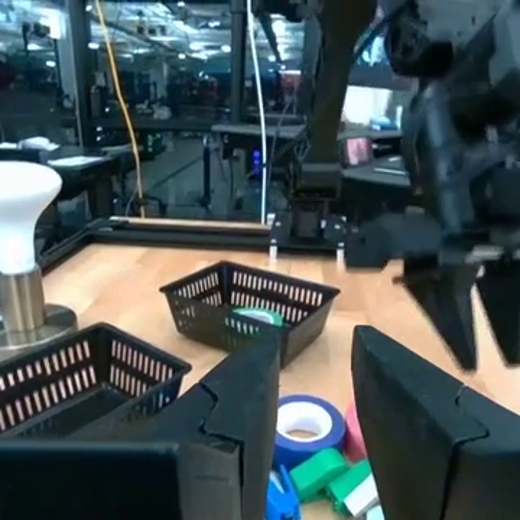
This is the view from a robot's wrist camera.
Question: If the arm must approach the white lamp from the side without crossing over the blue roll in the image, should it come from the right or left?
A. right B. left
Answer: B

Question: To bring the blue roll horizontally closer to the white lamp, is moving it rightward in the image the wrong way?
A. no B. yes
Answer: B

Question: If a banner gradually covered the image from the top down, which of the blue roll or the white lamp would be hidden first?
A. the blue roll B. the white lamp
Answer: B

